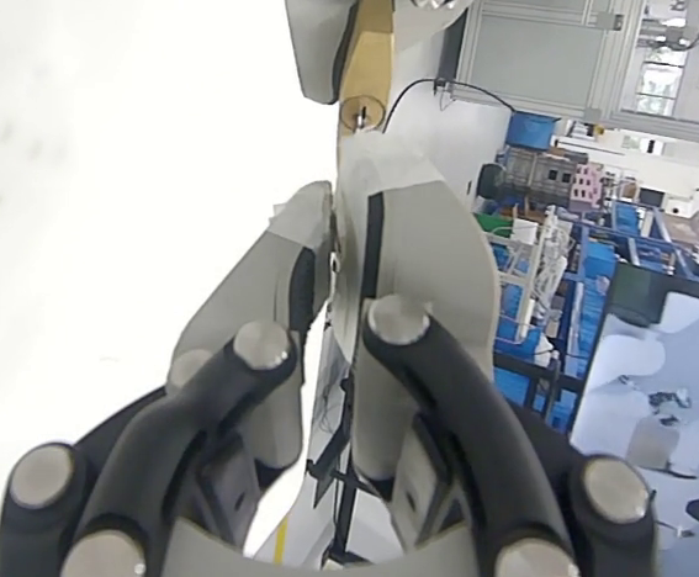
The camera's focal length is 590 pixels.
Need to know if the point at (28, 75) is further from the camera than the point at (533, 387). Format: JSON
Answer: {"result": false}
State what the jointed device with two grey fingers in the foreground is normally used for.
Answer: gripping and holding objects
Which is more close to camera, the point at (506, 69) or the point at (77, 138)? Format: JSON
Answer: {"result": "point at (77, 138)"}
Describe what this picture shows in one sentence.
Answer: A gripper with grey fingers and black linkages is seen up close beside a bright white surface, with a cluttered indoor workspace turned sideways in the background.
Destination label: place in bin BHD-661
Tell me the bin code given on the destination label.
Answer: The bin code is BHD-661.
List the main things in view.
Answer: gripper fingers, tan piece with a rounded end, white surface, thin black cable, blue items, grey cabinet, windows
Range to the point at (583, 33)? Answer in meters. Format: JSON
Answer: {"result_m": 2.86}
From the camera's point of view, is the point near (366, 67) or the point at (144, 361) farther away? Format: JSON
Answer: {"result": "point at (144, 361)"}
